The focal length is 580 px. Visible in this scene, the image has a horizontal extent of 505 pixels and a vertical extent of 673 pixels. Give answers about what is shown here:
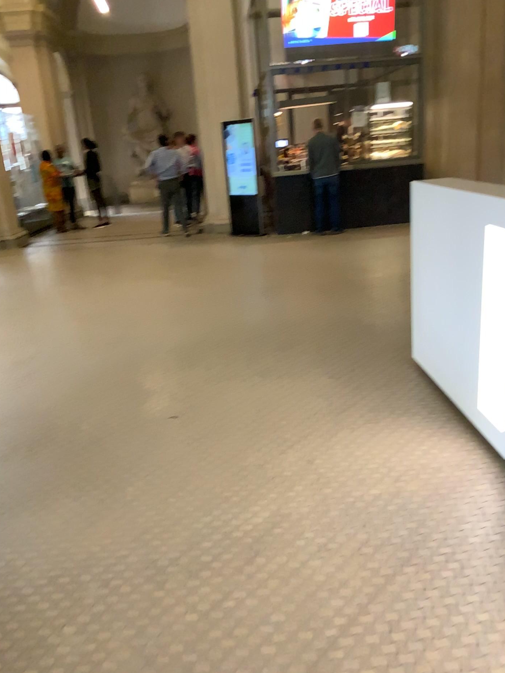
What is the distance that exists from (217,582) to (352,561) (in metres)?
0.49

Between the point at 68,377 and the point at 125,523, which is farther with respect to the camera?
the point at 68,377

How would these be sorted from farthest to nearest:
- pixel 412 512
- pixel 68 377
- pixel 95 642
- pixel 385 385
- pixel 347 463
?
pixel 68 377 → pixel 385 385 → pixel 347 463 → pixel 412 512 → pixel 95 642

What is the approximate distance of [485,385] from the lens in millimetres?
2558

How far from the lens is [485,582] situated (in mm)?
1927

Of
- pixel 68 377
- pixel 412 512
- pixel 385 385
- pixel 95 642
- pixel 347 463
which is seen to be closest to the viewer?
pixel 95 642

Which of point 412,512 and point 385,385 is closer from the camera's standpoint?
point 412,512

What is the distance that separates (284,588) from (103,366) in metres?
2.60

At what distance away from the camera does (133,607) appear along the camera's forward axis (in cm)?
194

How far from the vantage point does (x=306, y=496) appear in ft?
8.10

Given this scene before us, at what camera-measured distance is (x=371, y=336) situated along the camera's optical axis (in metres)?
4.39

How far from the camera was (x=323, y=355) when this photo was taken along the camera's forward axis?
4083 millimetres

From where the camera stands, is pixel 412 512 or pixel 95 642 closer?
pixel 95 642

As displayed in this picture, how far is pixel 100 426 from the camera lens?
3.27 metres

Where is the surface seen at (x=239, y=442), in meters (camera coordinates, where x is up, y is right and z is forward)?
(-0.55, -0.07, 2.97)

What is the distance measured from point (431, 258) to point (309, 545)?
1.66 metres

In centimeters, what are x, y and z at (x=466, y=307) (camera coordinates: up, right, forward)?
(14, 99, 265)

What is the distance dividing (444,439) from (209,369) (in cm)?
172

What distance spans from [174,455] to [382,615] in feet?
4.47

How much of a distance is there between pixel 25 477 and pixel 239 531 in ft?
3.81

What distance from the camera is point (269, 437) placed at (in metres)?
3.00

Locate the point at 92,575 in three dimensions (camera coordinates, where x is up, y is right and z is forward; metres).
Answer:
(-0.87, -0.58, 2.10)

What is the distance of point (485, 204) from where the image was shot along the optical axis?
2.36 meters
